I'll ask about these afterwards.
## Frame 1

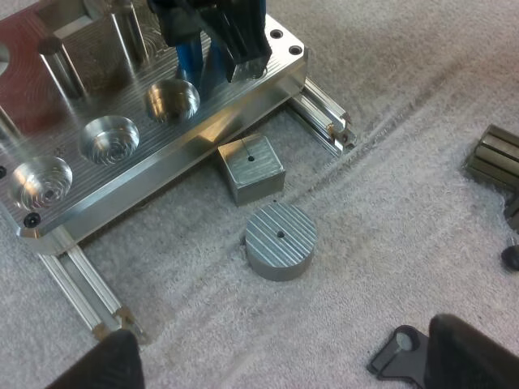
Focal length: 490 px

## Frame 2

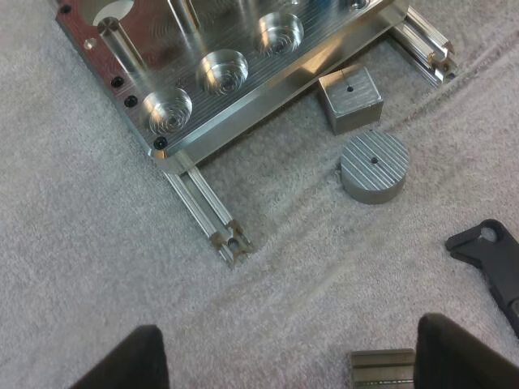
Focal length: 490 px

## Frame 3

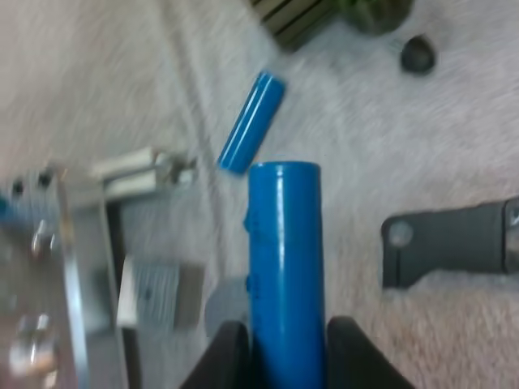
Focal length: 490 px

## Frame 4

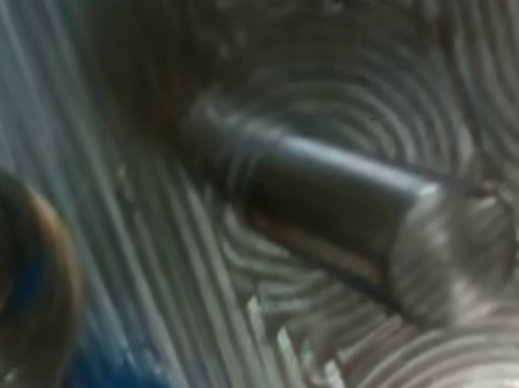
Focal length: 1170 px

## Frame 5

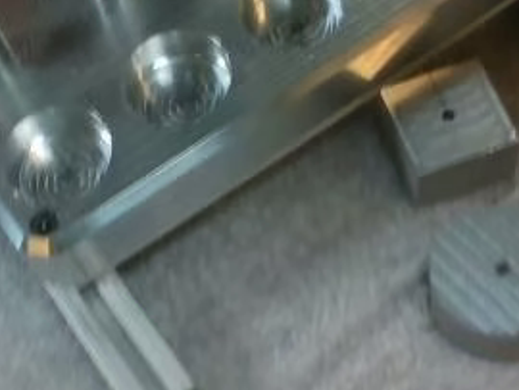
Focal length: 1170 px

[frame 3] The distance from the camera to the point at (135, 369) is 32.3 centimetres.
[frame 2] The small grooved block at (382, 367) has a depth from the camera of 31.2 centimetres.
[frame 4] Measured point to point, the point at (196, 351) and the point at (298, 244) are 2.6 centimetres apart.
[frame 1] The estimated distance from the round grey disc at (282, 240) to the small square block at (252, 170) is 6.0 centimetres.
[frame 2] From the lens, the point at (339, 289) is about 36.6 centimetres away.
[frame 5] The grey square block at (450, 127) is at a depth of 43.2 centimetres.
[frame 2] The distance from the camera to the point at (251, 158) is 41.3 centimetres.
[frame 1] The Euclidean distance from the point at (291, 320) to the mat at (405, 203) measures 13.0 centimetres.
